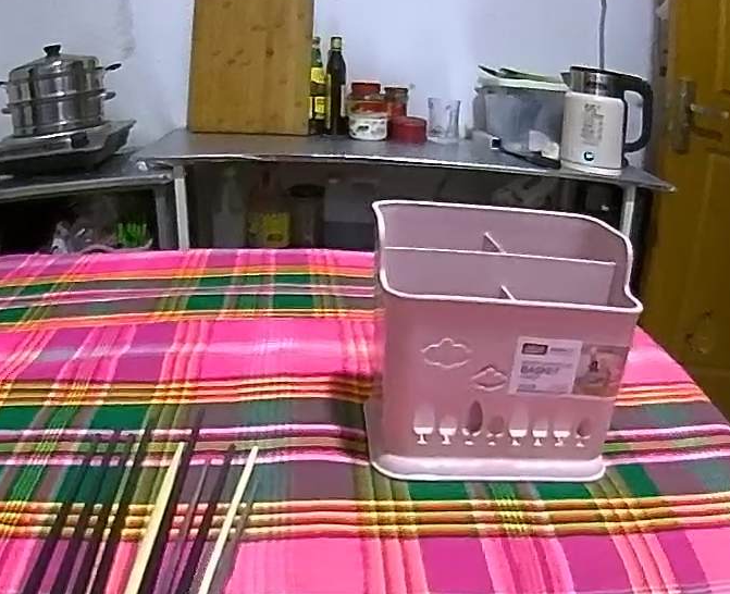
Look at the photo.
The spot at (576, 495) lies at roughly 36.9 centimeters from the camera.
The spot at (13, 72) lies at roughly 138.0 centimeters from the camera.
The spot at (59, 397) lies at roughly 44.5 centimeters from the camera.
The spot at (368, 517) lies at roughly 33.9 centimeters from the camera.
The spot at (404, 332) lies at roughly 35.1 centimeters from the camera.
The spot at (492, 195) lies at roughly 177.7 centimeters from the camera.
